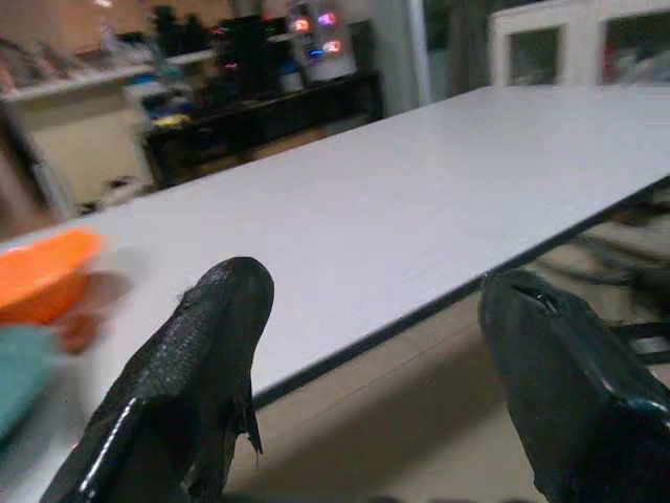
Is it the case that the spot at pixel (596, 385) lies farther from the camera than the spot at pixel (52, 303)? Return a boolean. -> False
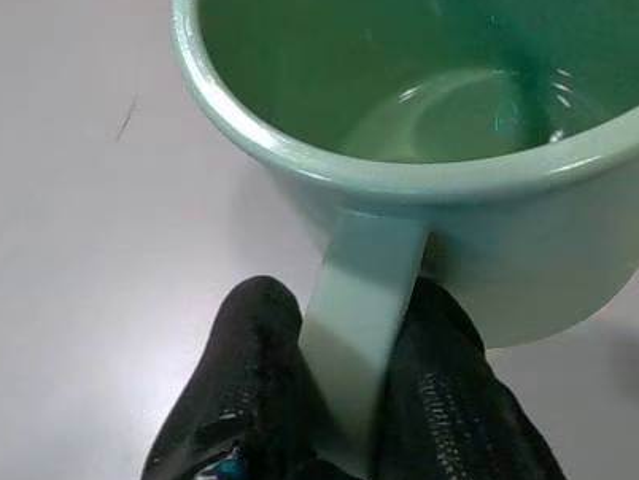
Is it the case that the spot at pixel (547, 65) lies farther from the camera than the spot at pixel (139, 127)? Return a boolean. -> False
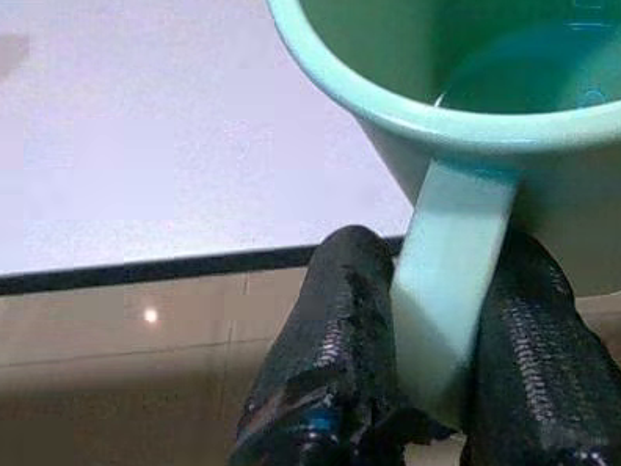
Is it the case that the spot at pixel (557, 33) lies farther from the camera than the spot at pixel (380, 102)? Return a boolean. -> True
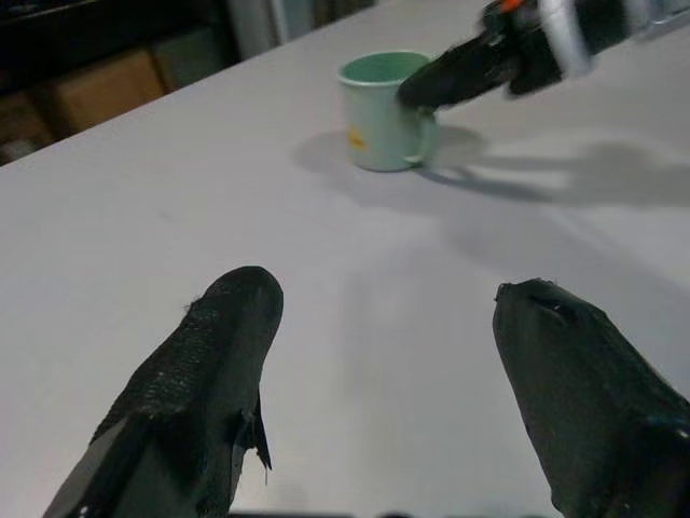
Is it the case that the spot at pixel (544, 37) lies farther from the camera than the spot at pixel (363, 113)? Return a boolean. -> False
